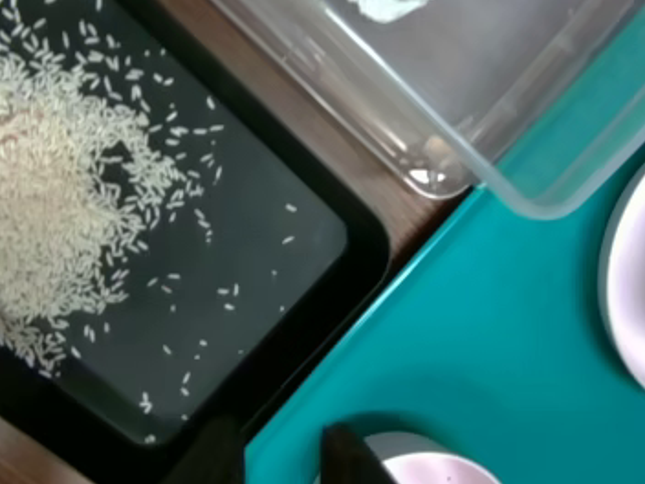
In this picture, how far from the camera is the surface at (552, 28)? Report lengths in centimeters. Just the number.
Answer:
33.0
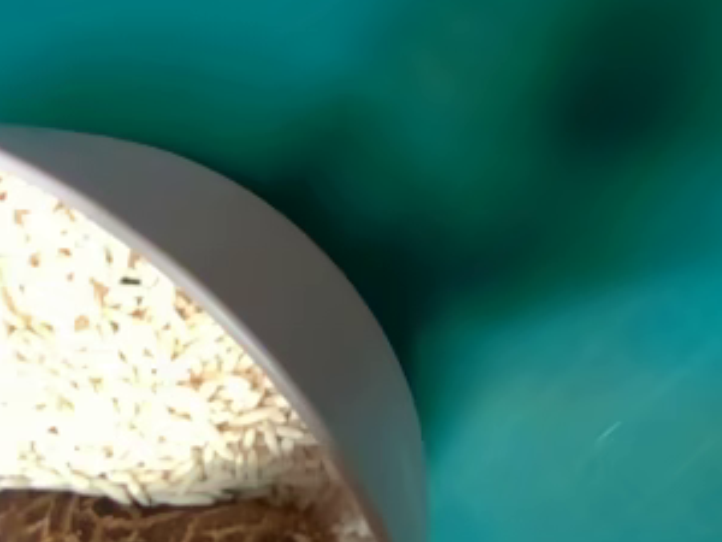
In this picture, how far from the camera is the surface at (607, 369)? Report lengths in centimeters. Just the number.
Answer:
12.2
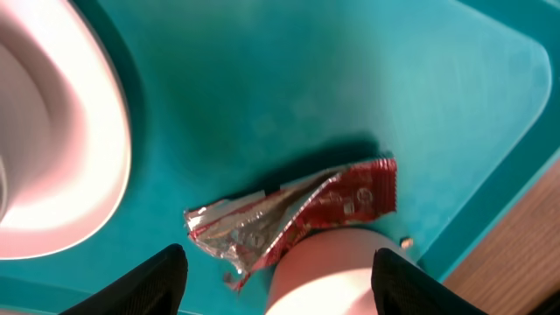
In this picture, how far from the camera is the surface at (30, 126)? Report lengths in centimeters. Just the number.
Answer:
12.9
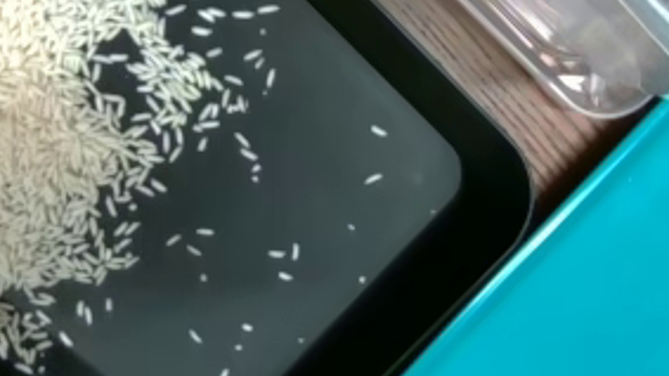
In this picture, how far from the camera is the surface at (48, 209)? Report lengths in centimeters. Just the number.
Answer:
26.0
